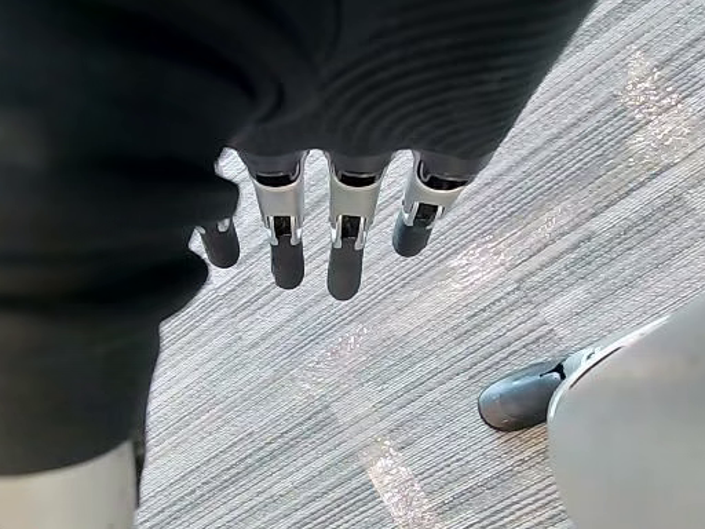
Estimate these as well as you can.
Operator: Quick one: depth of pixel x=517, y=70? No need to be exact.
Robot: 7 cm.
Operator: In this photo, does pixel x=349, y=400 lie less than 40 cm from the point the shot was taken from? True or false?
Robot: False.
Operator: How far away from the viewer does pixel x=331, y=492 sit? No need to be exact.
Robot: 55 cm.
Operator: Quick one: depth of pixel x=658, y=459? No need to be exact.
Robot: 17 cm.
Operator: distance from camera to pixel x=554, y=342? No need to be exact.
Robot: 52 cm.
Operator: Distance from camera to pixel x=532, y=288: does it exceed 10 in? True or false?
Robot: True.
